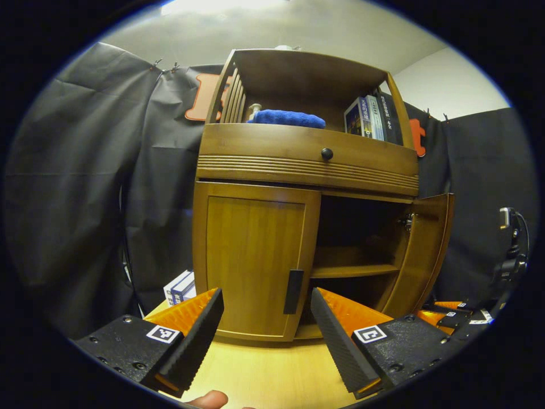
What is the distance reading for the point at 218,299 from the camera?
0.418ft

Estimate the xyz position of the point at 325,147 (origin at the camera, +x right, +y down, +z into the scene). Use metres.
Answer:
(0.110, -0.136, 0.353)

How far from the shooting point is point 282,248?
37.4 cm

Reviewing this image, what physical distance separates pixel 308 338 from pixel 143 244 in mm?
713

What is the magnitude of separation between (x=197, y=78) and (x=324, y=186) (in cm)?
93.2

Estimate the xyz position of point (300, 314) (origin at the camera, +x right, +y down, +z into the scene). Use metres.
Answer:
(0.073, 0.320, 0.384)

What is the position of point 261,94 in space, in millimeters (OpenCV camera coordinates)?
(-48, -594, 718)

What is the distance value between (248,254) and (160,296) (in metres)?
0.651

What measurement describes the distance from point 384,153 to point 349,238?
429 mm

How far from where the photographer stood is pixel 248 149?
0.359 metres

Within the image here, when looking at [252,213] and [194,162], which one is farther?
[194,162]

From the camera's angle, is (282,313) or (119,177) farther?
(119,177)

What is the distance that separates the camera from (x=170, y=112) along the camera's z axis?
2.158 feet

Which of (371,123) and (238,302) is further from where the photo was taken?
(371,123)

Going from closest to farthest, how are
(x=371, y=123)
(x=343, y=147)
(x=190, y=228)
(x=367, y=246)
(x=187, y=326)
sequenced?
(x=187, y=326) < (x=343, y=147) < (x=371, y=123) < (x=367, y=246) < (x=190, y=228)

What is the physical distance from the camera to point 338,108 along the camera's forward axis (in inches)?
27.80

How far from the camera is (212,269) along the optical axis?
380 millimetres

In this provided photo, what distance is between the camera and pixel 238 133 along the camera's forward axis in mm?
360

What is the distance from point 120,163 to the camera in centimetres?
47.6

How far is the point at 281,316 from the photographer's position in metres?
0.387

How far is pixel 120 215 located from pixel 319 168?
71.5cm

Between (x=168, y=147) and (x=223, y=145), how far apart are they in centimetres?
45.9

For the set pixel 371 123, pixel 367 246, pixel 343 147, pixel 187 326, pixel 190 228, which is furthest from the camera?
pixel 190 228
